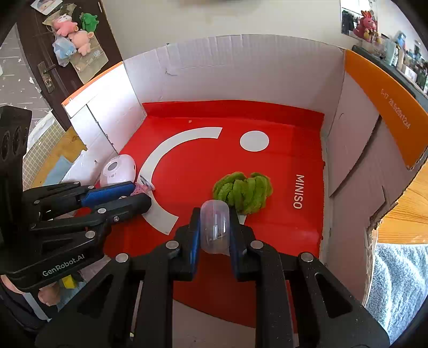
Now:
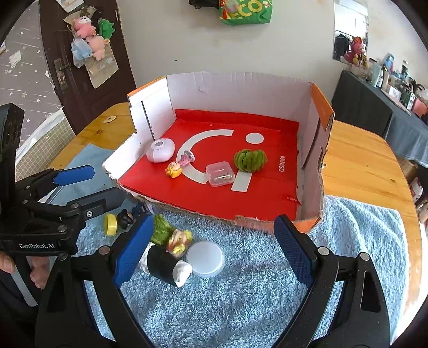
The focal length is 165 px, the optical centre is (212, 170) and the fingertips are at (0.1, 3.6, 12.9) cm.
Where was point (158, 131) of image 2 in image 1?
[120, 139]
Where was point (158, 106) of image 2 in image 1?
[116, 105]
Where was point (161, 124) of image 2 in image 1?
[125, 127]
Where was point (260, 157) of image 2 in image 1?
[258, 193]
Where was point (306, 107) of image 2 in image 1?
[336, 88]
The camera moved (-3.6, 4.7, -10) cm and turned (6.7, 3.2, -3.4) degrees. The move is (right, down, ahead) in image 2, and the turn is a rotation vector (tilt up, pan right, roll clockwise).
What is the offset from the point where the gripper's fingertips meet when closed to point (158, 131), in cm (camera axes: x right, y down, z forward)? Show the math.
Same point in image 1: (120, 139)
Lens distortion: too large to triangulate
Estimated depth ≈ 30.7 cm
Right of the camera ≈ -10.7 cm
Down from the camera ≈ -7.8 cm
From the fingertips = (right, down, depth) − fingertips = (-10.7, -7.8, 30.7) − (0.1, 3.6, 12.9) = (-10.8, -11.4, 17.8) cm
Would the fingertips close on that exact spot? no
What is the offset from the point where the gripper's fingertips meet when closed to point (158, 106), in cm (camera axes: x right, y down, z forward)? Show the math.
Same point in image 1: (116, 105)
Lens distortion: too large to triangulate
Estimated depth ≈ 29.3 cm
Right of the camera ≈ -10.6 cm
Down from the camera ≈ -12.5 cm
From the fingertips = (right, down, depth) − fingertips = (-10.6, -12.5, 29.3) − (0.1, 3.6, 12.9) = (-10.7, -16.1, 16.4) cm
Would the fingertips close on that exact spot? no
